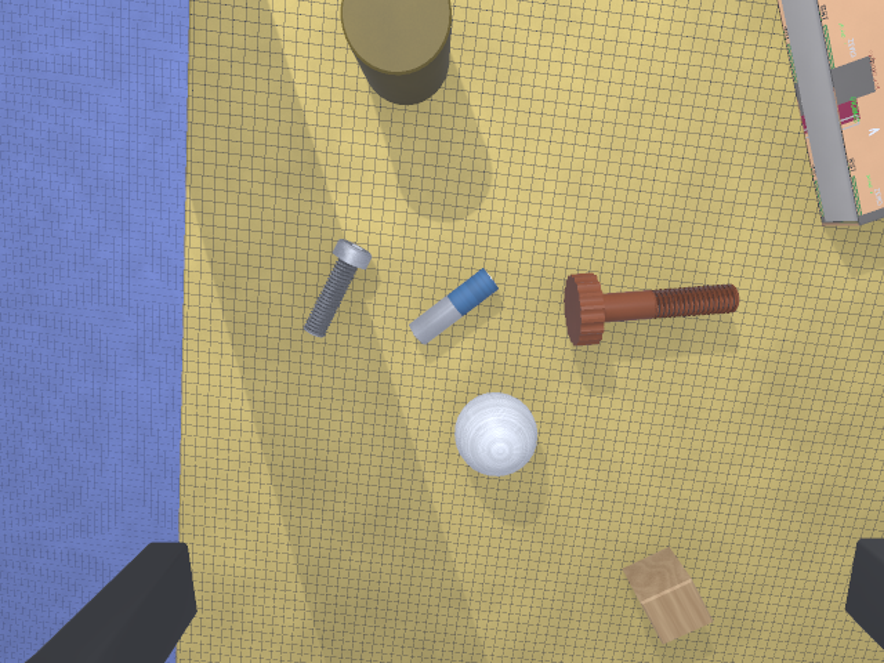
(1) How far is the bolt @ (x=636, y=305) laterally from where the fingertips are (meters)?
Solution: Right 0.108 meters
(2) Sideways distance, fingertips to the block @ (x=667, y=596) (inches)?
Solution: Right 5.7 inches
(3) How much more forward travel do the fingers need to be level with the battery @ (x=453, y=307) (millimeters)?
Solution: 275 millimeters
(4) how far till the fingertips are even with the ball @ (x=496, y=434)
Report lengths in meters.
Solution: 0.237 meters
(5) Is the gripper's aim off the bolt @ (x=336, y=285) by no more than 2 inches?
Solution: Nope
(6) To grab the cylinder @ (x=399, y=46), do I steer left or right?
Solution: Left
